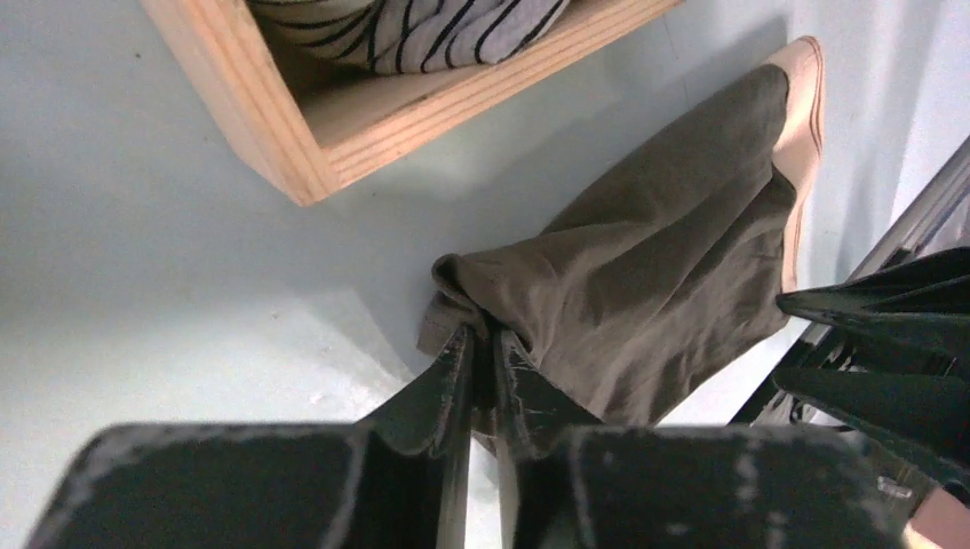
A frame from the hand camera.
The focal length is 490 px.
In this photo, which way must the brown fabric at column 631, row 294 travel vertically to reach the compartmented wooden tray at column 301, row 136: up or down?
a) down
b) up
b)
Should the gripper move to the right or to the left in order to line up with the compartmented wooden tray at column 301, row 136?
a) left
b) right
a)
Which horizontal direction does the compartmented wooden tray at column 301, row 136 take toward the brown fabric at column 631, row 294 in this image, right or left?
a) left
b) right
b)
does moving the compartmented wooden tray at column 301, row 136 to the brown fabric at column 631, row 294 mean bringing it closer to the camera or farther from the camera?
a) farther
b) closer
a)
